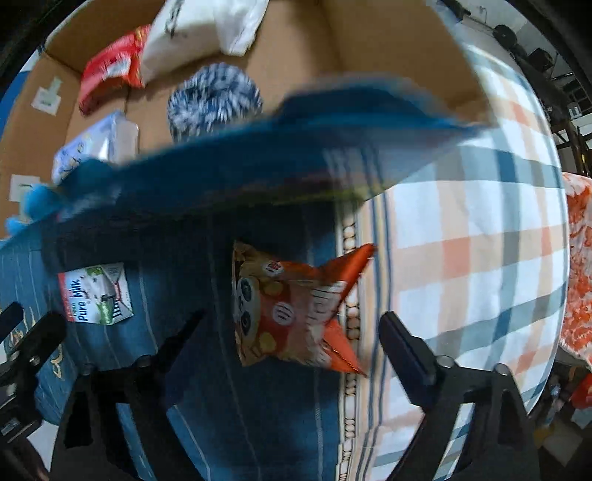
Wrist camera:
Pixel column 383, row 311 — depth in centimeters? A rough figure will do. Reply in plain English.
I'd say 15 centimetres.
Please determine how far apart pixel column 191, row 74 and pixel column 197, row 270 are. Use centimeters. A rough figure will do. Reply in plain English.
It's about 17 centimetres.
Who's closer to the camera, pixel column 392, row 333 or pixel column 360, row 225? Reply in plain English.
The closer one is pixel column 392, row 333.
Along the viewing direction, how far away is pixel column 197, row 270 in centimeters? A rough figure will do. Reply in plain English.
Roughly 15 centimetres.
